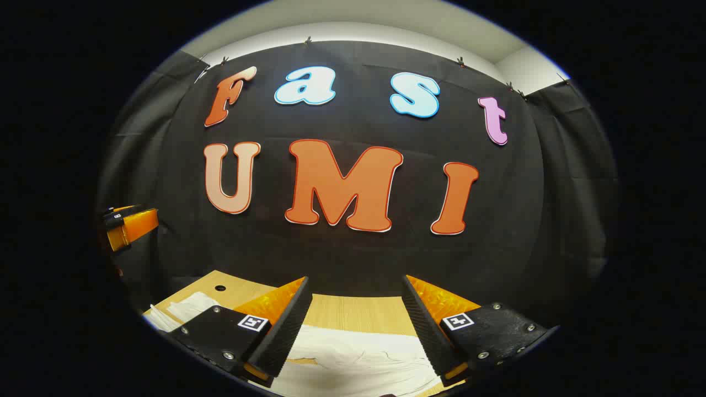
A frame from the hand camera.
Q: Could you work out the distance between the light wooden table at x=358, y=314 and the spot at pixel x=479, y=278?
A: 61.9cm
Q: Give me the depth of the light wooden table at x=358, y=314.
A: 55.3cm
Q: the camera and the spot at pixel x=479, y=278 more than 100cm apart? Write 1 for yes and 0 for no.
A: 0
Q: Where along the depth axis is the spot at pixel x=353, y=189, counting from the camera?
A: 54.0cm
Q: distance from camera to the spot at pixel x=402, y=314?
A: 55.2cm
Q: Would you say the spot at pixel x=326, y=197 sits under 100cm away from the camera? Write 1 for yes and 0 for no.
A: 1
